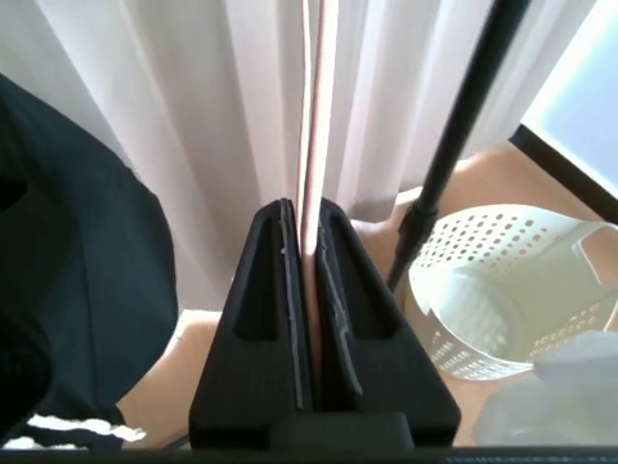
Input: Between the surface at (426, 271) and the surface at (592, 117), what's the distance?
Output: Approximately 65 cm.
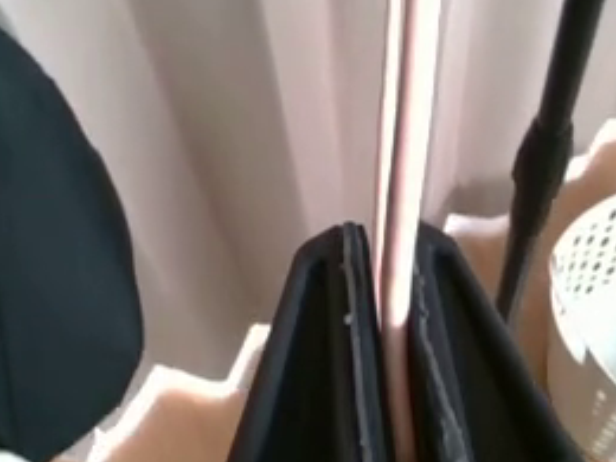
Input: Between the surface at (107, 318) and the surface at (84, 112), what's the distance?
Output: Approximately 33 cm.
